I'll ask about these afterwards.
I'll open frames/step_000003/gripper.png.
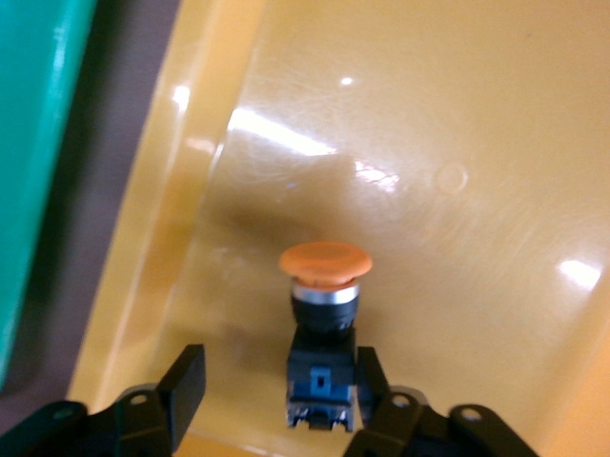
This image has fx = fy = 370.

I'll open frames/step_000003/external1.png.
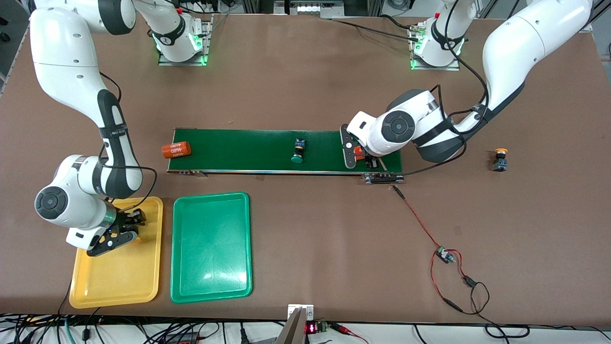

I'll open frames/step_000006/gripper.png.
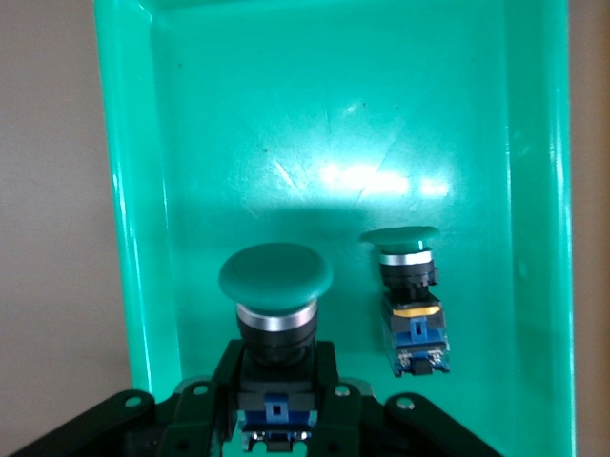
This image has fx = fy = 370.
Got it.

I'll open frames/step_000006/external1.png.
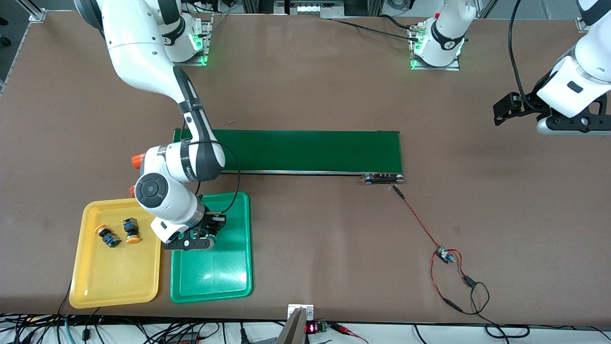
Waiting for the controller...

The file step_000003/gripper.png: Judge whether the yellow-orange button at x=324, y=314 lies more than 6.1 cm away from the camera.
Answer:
Yep
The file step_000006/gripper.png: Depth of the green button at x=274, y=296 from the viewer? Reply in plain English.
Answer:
11.5 cm from the camera.
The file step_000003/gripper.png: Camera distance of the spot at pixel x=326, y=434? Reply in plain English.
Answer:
Its depth is about 19.7 cm.
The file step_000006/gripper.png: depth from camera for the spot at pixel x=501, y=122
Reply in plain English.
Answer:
Roughly 21.5 cm.
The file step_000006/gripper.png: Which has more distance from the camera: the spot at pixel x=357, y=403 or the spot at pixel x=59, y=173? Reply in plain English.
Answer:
The spot at pixel x=59, y=173, by depth.
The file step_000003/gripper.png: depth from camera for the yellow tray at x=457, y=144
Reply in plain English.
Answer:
Looks like 17.2 cm.
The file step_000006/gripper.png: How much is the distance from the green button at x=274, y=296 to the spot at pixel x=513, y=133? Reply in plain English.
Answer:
Best guess: 18.0 cm.
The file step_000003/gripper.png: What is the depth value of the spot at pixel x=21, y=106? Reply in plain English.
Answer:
About 16.5 cm.
